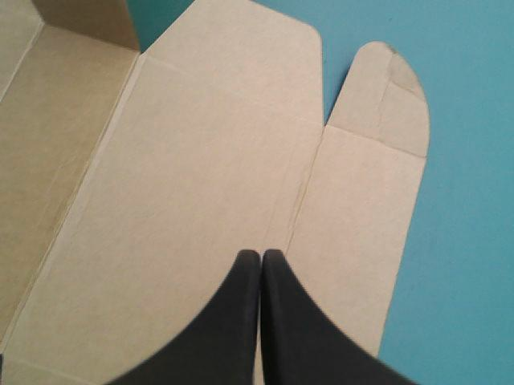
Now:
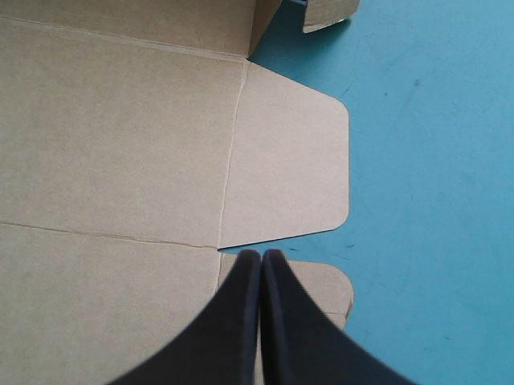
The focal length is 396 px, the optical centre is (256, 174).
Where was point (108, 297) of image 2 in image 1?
out of view
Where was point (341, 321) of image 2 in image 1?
out of view
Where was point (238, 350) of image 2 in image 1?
on the gripper
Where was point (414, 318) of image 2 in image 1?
out of view
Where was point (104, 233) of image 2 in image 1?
out of view
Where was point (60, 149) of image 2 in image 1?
out of view
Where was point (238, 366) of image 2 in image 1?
on the gripper
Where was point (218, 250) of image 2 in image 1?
out of view
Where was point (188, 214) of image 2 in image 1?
out of view
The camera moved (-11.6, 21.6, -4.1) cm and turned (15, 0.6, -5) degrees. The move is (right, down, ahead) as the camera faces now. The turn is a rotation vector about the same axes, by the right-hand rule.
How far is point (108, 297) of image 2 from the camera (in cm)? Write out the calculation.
Match in image 1: out of view, so can't triangulate
Estimated depth ≈ 26.2 cm
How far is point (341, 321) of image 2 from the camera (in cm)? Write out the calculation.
Match in image 1: out of view, so can't triangulate
Estimated depth ≈ 27.4 cm
